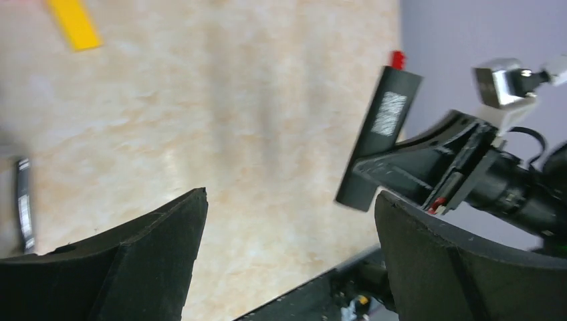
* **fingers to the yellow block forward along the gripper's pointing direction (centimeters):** 18.3
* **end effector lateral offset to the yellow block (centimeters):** left: 19.4
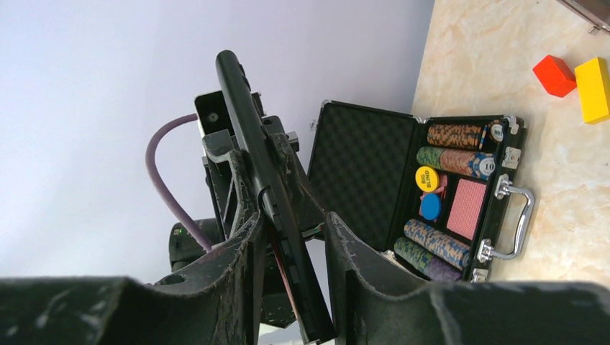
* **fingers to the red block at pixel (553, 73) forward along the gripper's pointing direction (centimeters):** 27.3
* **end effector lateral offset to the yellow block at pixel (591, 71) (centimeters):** right: 34.4
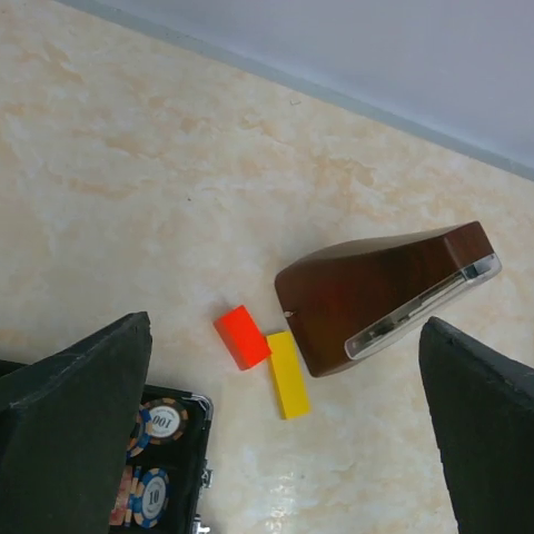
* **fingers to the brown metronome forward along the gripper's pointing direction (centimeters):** 14.1
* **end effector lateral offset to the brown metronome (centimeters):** right: 6.2
